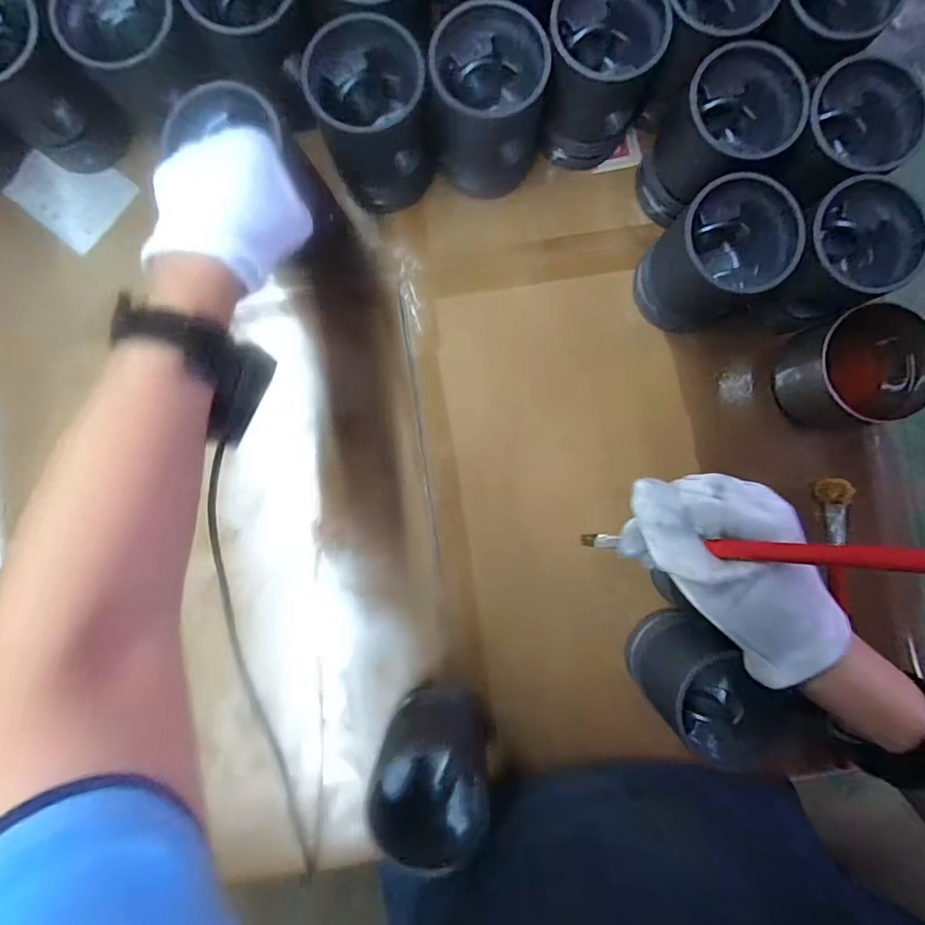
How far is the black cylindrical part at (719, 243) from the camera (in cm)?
41.9
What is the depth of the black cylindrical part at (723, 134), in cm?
42.2
